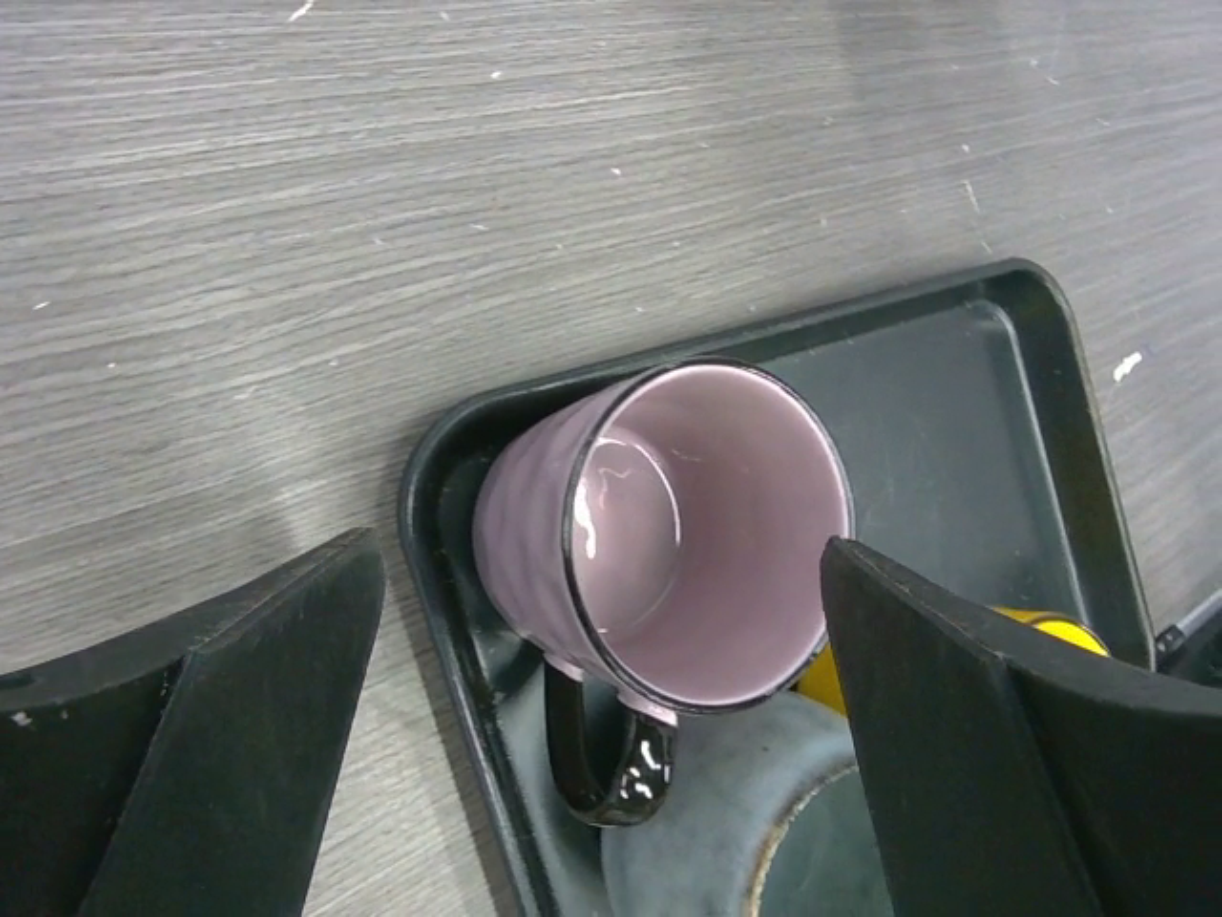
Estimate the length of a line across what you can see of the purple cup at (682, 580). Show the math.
True size: about 8.4 cm
Edge pixels: (611, 386), (730, 709)
Apparent size = sqrt((730 - 611)^2 + (709 - 386)^2) = 344 px
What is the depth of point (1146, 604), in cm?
38.2
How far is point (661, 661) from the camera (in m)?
0.222
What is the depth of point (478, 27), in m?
0.260
